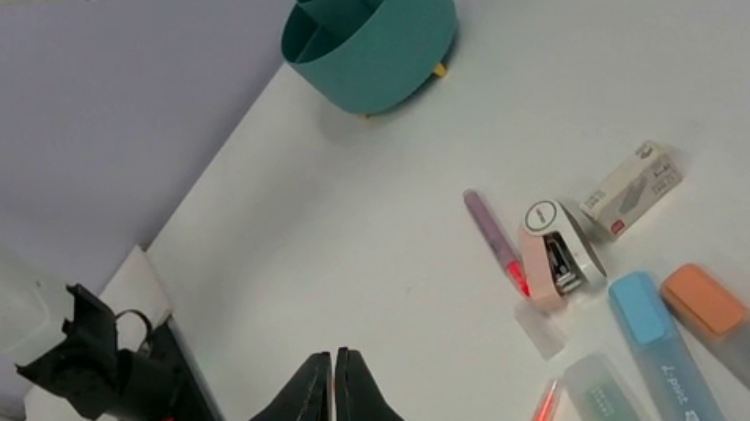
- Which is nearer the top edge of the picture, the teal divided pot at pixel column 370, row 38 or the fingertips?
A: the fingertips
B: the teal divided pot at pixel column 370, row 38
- B
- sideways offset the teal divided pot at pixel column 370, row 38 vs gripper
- Right by 1.8 centimeters.
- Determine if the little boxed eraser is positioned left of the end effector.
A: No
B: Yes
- A
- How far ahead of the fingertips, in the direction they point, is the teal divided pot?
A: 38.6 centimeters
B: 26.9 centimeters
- A
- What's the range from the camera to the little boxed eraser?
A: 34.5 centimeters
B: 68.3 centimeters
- A
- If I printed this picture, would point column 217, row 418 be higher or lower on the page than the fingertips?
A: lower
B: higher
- A
